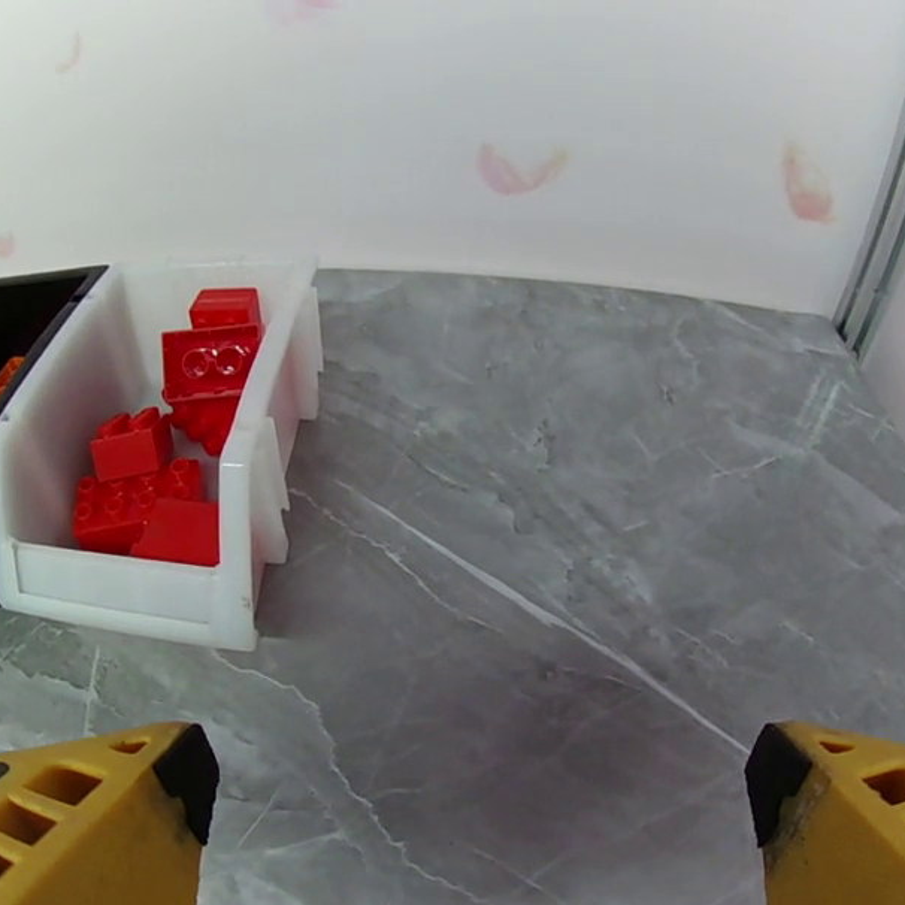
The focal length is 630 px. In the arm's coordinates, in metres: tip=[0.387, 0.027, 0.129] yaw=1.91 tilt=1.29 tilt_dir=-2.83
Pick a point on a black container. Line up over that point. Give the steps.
Black container: at (6, 317)
Going straight down, the gripper lands at: (456, 870)
Gap right in the picture ≈ -0.281 m
Gap up in the picture ≈ 0.236 m
Picture right, in the arm's axes = (cos(yaw), sin(yaw)) = (cos(1.91), sin(1.91)) = (-0.333, 0.943)
Picture up, in the arm's axes = (-sin(yaw), cos(yaw)) = (-0.943, -0.333)
Move = gap right × picture right + gap up × picture up = -0.281 × (-0.333, 0.943) + 0.236 × (-0.943, -0.333) = (-0.129, -0.344) m
New position = tip + move = (0.387, 0.027) + (-0.129, -0.344) = (0.258, -0.317) m
Length of the move = √((-0.129)² + (-0.344)²) = 0.367 m
Already lined up (within 0.02 m)? 0.367 ≥ 0.02, so no
